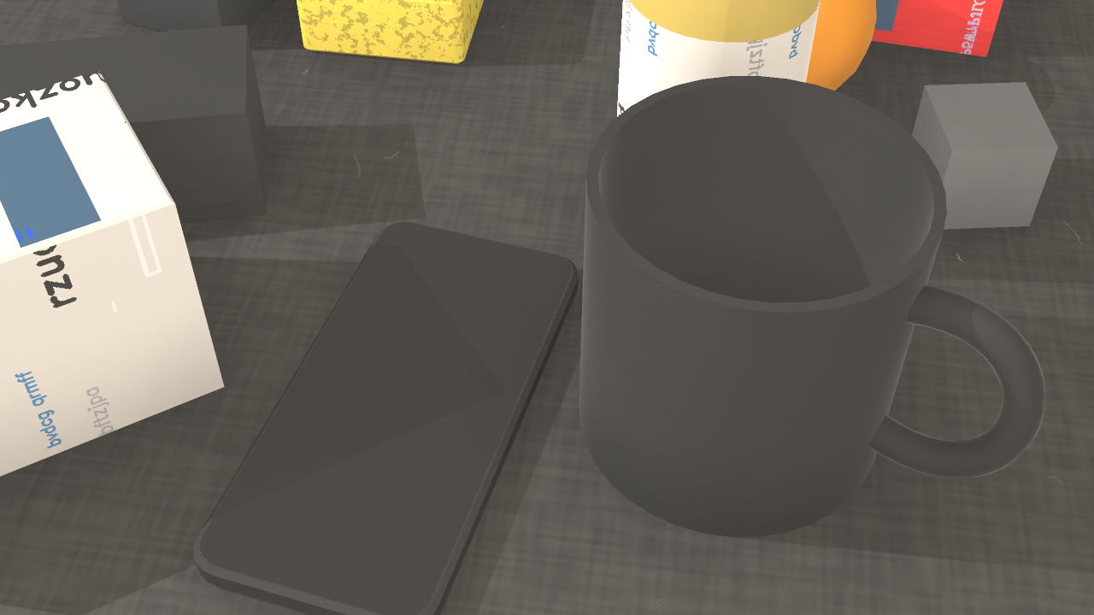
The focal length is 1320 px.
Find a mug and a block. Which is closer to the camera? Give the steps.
Mug: at (763, 374), depth ≈ 31.0 cm
Block: at (986, 151), depth ≈ 42.0 cm
Compare the depths: 31.0 < 42.0
Answer: mug
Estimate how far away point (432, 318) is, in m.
0.403
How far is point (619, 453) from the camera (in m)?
0.358
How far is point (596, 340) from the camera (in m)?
0.342
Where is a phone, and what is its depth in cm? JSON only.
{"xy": [391, 428], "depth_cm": 37.4}
